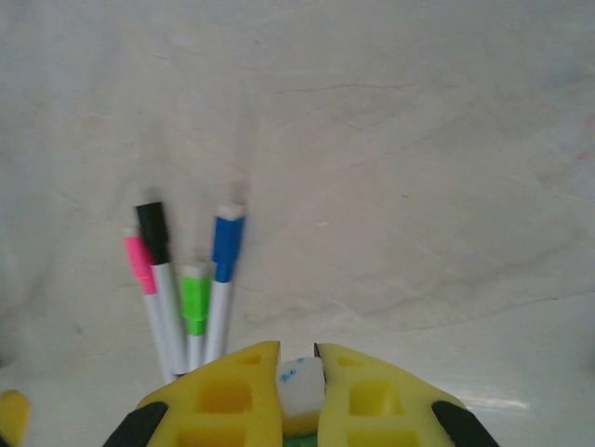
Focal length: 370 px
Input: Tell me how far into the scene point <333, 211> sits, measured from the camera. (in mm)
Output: 165
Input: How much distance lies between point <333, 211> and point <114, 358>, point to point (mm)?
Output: 197
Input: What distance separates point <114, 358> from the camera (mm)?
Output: 255
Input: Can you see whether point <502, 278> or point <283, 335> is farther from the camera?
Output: point <283, 335>
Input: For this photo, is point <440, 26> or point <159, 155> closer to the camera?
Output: point <440, 26>
